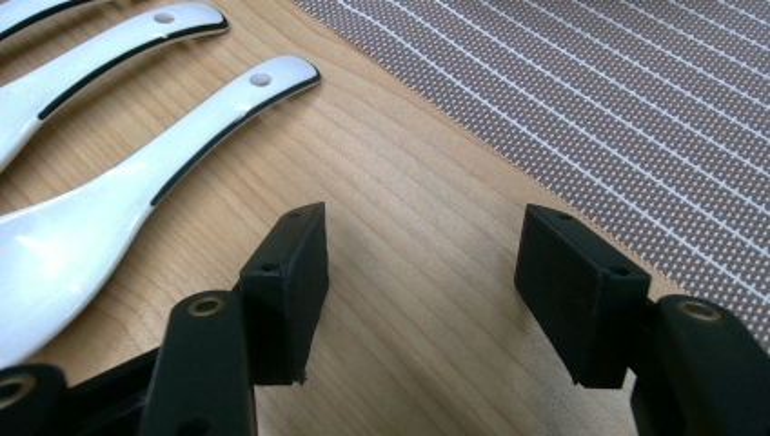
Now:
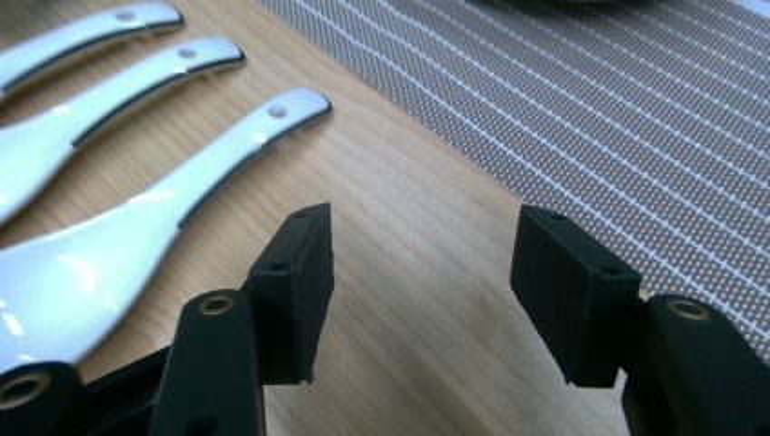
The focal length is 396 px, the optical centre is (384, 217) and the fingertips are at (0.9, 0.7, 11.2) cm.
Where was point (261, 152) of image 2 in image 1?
[242, 123]
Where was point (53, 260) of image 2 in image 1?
[14, 241]
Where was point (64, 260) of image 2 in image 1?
[27, 243]
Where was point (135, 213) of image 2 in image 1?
[105, 190]
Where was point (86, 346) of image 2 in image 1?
[50, 331]
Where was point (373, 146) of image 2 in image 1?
[365, 117]
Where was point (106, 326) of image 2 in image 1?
[72, 311]
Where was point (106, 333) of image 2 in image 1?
[72, 317]
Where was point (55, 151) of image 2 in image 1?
[21, 125]
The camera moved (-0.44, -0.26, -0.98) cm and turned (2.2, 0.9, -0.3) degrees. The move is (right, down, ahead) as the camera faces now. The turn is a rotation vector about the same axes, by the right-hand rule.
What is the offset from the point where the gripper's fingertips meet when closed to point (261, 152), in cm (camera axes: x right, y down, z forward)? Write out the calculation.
Same point in image 1: (242, 123)
Lens distortion: small
With the camera's turn undone = (242, 123) rotated by (-2.2, -0.9, 0.3) degrees = (237, 138)
Parallax in x = 237 - 261 = -24 px
Pixels from centre = 237 - 384 = -147 px
Depth = (focal length * move right - pixels from centre * move ahead) / parallax = (396 * (-0.44) - (-147) * (-0.98)) / (-24) = (-174.24 - 144.06) / (-24) = -318.3 / (-24) = 13.3 cm
Right of the camera = (x - centre x) * depth / focal length = (261 - 384) * 13.3 / 396 = -4.1 cm
Down from the camera = (y - centre y) * depth / focal length = (152 - 217) * 13.3 / 396 = -2.2 cm
From the fingertips = (right, down, depth) - fingertips = (-4.1, -2.2, 13.3) - (0.9, 0.7, 11.2) = (-5.0, -2.9, 2.1) cm
Between the fingers? no
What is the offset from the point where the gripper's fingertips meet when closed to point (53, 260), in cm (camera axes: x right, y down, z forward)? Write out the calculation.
Same point in image 1: (14, 241)
Lens distortion: small
With the camera's turn undone = (14, 241) rotated by (-2.2, -0.9, 0.3) degrees = (1, 255)
Parallax in x = 1 - 53 = -52 px
Pixels from centre = 1 - 384 = -383 px
Depth = (focal length * move right - pixels from centre * move ahead) / parallax = (396 * (-0.44) - (-383) * (-0.98)) / (-52) = (-174.24 - 375.34) / (-52) = -549.58 / (-52) = 10.6 cm
Right of the camera = (x - centre x) * depth / focal length = (53 - 384) * 10.6 / 396 = -8.9 cm
Down from the camera = (y - centre y) * depth / focal length = (260 - 217) * 10.6 / 396 = 1.2 cm
From the fingertips = (right, down, depth) - fingertips = (-8.9, 1.2, 10.6) - (0.9, 0.7, 11.2) = (-9.8, 0.5, -0.6) cm
Between the fingers? no
